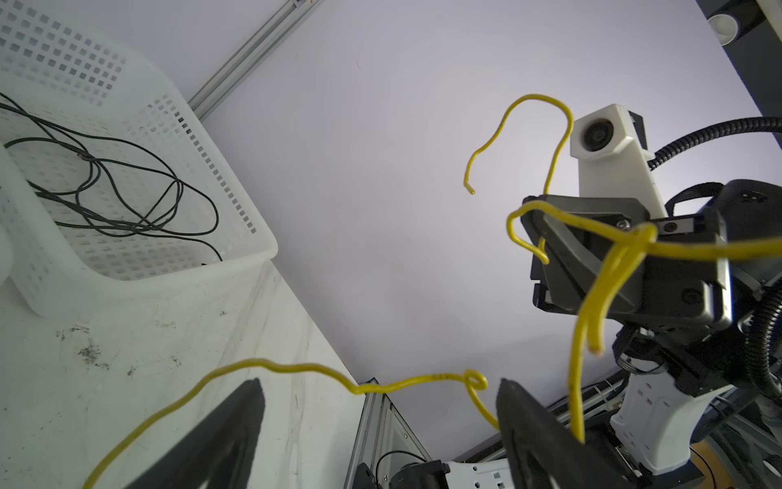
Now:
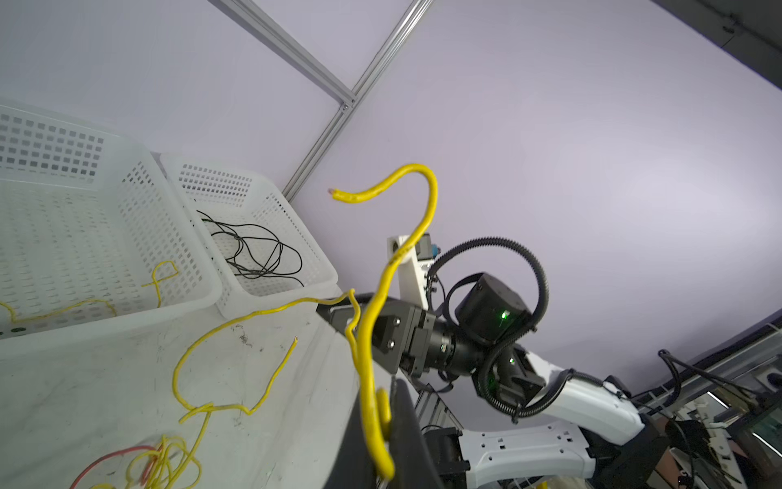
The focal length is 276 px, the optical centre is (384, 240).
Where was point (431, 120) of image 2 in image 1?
[419, 53]
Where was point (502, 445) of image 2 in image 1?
[500, 483]
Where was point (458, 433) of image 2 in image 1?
[445, 469]
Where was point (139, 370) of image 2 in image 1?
out of view
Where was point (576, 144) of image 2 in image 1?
hidden
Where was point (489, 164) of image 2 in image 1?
[482, 127]
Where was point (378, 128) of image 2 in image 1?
[345, 44]
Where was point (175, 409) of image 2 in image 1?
out of view
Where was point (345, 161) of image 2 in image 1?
[291, 81]
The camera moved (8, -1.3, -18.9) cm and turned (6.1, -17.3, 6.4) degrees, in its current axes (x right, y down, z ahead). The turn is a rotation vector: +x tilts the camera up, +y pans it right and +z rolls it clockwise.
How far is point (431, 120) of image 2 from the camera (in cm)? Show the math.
Same point in image 1: (419, 53)
Lens distortion: small, but non-square pixels can throw off triangulation
Estimated depth ≈ 76.1 cm
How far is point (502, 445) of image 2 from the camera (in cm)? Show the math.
Same point in image 1: (500, 483)
Lens distortion: small, but non-square pixels can throw off triangulation
Estimated depth ≈ 43.7 cm
